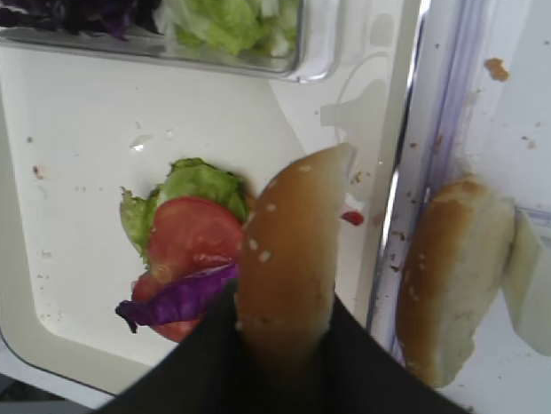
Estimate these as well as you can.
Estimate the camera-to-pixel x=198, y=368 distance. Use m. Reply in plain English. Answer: Measured from the camera, pixel x=198, y=368 is 0.076 meters away.
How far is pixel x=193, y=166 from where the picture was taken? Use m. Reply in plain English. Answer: Pixel x=193, y=166 appears at a camera distance of 0.235 meters.
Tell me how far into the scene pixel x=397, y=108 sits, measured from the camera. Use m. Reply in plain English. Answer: Pixel x=397, y=108 sits 0.200 meters from the camera.
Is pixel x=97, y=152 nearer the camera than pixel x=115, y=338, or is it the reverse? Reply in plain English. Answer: Out of pixel x=97, y=152 and pixel x=115, y=338, closest to the camera is pixel x=97, y=152.
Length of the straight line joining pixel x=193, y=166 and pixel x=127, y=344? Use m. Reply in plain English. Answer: The straight-line distance between pixel x=193, y=166 and pixel x=127, y=344 is 0.155 meters.
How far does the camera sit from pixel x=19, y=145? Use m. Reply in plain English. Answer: The estimated depth of pixel x=19, y=145 from the camera is 0.279 meters.
